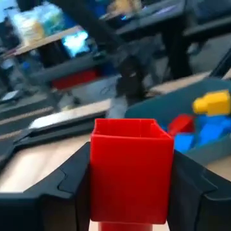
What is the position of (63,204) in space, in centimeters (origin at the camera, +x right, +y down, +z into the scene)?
(-1.2, 2.1, 4.7)

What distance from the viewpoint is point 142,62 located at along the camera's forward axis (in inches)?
18.12

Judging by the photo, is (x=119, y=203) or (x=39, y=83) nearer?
(x=119, y=203)

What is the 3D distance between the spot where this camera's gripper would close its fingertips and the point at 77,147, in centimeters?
41.5

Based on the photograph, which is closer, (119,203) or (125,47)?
(119,203)

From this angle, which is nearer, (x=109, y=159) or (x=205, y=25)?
(x=109, y=159)

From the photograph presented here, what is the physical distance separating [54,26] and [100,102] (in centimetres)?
175.7

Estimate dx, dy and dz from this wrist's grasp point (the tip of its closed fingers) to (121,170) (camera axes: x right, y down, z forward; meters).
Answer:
(-0.004, 0.001, -0.031)

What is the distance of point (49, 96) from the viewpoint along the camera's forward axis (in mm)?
2321

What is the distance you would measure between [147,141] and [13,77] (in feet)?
15.75

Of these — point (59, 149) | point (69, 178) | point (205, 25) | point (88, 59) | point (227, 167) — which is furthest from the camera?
point (88, 59)

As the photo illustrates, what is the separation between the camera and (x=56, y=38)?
2.03m

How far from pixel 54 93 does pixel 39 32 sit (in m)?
0.65

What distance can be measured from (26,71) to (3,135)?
1721 millimetres

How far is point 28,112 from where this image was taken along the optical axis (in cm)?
326.3

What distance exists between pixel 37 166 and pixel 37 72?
74.66 inches

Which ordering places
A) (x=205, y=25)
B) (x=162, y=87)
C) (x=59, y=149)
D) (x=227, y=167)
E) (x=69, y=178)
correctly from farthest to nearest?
(x=205, y=25) → (x=162, y=87) → (x=59, y=149) → (x=227, y=167) → (x=69, y=178)

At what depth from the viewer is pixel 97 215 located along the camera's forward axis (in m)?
0.08

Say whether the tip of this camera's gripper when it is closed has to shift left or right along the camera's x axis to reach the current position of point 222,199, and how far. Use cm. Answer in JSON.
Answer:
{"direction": "right", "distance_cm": 2.2}

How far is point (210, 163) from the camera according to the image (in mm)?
341

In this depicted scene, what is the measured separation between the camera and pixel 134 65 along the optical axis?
446mm

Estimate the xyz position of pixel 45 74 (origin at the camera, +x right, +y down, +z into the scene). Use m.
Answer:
(-0.725, -0.423, 2.131)

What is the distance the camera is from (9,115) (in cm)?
342.4

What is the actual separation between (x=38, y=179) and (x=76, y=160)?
0.42 m

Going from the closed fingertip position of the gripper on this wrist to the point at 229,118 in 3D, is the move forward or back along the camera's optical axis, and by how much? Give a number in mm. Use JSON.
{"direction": "forward", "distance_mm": 268}

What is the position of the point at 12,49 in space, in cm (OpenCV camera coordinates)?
(-206.1, -131.5, 406.2)

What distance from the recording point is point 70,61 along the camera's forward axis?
2.07 meters
